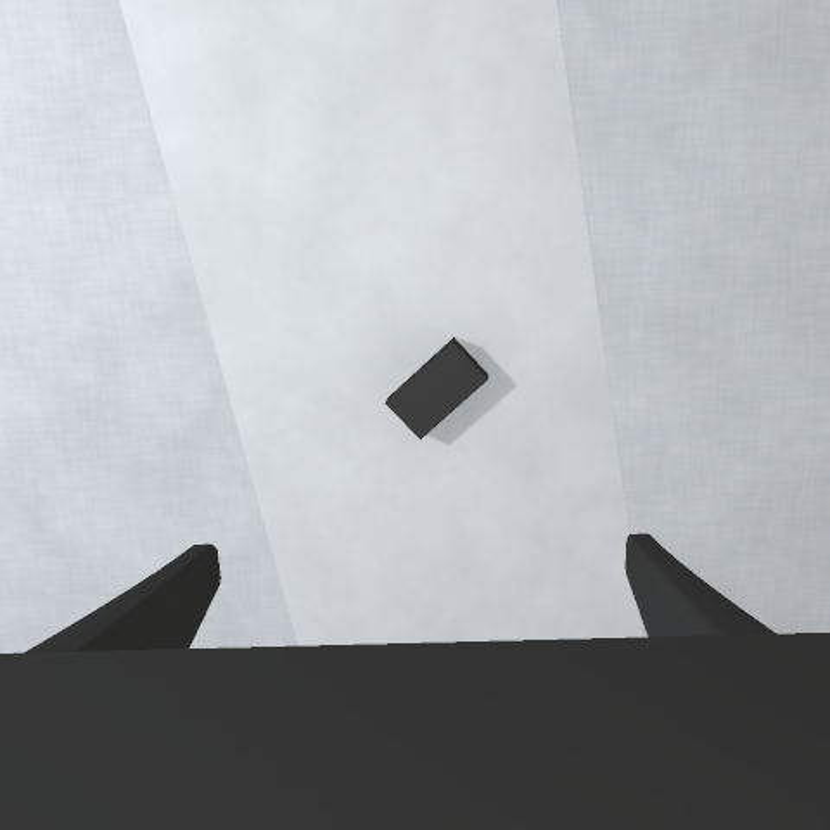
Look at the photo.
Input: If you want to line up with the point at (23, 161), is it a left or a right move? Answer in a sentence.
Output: For alignment with the point at (23, 161), the direction of travel is left.
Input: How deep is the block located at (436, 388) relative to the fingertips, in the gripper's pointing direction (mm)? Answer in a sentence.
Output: In the pointing direction, the distance still to close between the jaws and the block located at (436, 388) is 220 mm.
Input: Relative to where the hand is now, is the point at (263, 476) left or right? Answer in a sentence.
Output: In the photo, the point at (263, 476) is found to the left of the gripper.
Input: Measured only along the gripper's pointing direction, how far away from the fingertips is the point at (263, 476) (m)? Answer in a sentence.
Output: Looking down the gripper's axis, the fingertips are behind the point at (263, 476) by 0.236 m.
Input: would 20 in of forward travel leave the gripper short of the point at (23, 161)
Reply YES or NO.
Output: NO
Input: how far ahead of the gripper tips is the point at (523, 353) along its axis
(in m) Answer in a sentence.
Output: The forward distance from the fingertips along the gripper's axis to the point at (523, 353) is 0.235 m.
